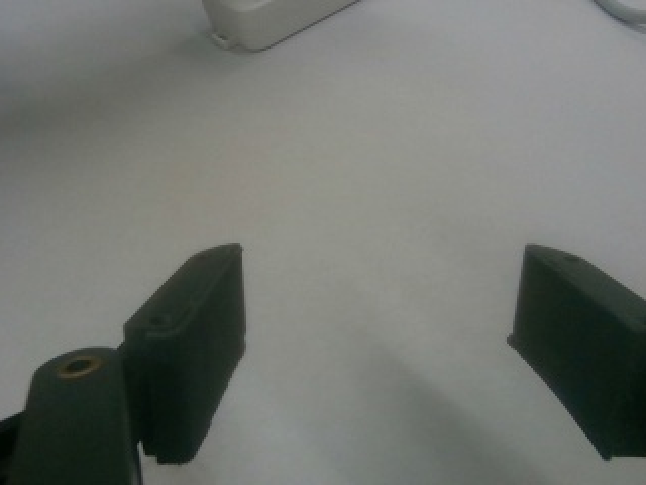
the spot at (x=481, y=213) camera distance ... 192 mm.
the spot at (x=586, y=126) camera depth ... 213 mm.
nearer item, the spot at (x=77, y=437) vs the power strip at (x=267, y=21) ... The spot at (x=77, y=437).
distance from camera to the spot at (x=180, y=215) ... 218 mm.
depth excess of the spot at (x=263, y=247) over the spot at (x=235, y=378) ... 35 mm.
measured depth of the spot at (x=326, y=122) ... 242 mm.
